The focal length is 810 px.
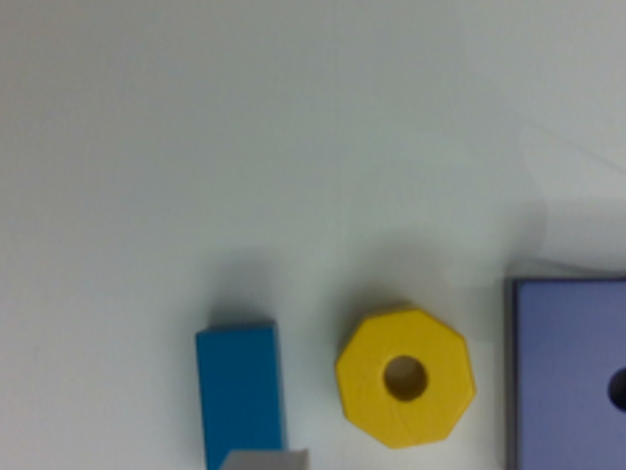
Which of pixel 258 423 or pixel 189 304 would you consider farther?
pixel 189 304

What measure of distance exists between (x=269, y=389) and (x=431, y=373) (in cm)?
6.0

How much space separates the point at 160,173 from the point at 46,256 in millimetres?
57

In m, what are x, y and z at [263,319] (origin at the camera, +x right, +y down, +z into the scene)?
(-0.020, 0.034, 0.329)

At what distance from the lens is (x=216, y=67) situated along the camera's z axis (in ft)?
1.085

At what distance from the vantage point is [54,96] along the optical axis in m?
0.335

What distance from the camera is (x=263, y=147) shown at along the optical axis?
329 millimetres

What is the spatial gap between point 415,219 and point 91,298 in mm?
134

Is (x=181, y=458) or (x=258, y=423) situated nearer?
(x=258, y=423)

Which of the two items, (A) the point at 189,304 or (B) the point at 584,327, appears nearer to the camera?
(B) the point at 584,327

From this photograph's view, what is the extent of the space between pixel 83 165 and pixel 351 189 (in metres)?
0.108

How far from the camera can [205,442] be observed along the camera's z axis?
301mm

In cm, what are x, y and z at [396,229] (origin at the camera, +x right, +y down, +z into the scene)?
(3.4, -0.2, 32.6)

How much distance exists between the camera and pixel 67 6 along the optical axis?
33.4 centimetres

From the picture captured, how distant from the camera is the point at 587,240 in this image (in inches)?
12.63

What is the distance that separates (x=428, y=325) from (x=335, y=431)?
0.065 meters

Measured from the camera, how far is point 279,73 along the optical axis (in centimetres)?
32.9

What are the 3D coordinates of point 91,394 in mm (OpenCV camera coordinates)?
(-89, 64, 333)

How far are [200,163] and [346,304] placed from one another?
0.268ft

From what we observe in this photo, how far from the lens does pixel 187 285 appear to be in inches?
13.02

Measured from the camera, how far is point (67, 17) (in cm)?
33.4
